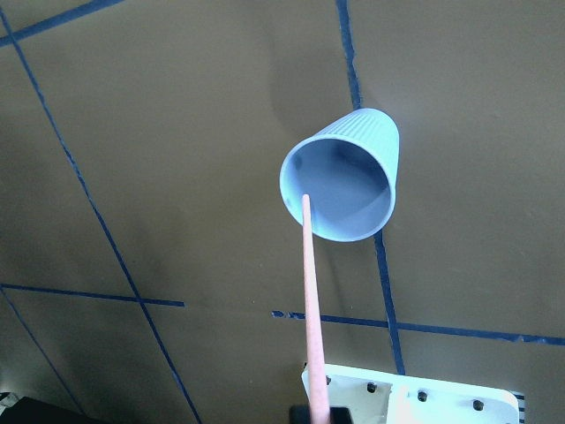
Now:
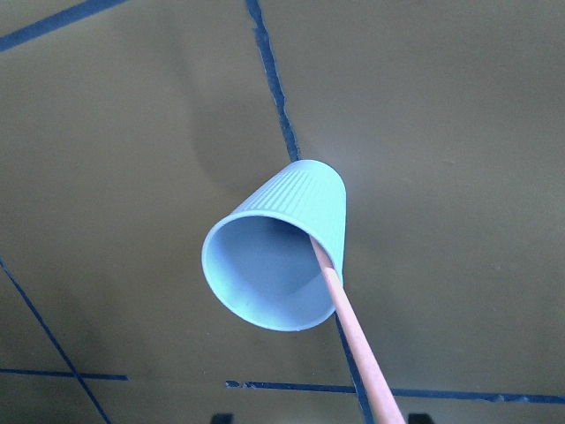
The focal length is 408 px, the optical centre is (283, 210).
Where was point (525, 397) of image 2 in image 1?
[543, 339]
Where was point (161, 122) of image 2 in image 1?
[244, 70]
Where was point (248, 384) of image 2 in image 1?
[291, 315]
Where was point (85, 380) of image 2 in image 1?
[146, 305]
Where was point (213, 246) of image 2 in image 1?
[291, 164]
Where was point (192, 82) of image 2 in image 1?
[275, 36]
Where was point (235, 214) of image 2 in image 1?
[314, 137]
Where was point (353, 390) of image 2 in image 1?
[386, 325]
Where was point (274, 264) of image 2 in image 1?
[334, 193]
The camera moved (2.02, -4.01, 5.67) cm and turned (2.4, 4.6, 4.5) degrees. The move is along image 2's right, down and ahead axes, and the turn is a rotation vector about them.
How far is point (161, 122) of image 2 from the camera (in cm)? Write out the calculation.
Match in image 1: (244, 70)
Lens distortion: small
Without the rotation = (244, 70) rotated by (-2.4, -4.6, -4.5) degrees = (201, 92)
Shift in x = 201 - 161 = 40 px
Pixels from centre = 201 - 283 = -82 px
Depth = (focal length · move right - pixels from centre · move ahead) / shift = (408 · 2.02 - (-82) · 5.67) / 40 = (824.16 - (-464.94)) / 40 = 1289.1 / 40 = 32.2 cm
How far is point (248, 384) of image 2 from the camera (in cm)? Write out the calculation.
Match in image 1: (291, 315)
Lens distortion: small
Without the rotation = (291, 315) rotated by (-2.4, -4.6, -4.5) degrees = (267, 334)
Shift in y = 334 - 384 = -50 px
Pixels from centre = 334 - 210 = 124 px
Depth = (focal length · move down - pixels from centre · move ahead) / shift = (408 · (-4.01) - 124 · 5.67) / (-50) = (-1636.08 - 703.08) / (-50) = -2339.16 / (-50) = 46.8 cm
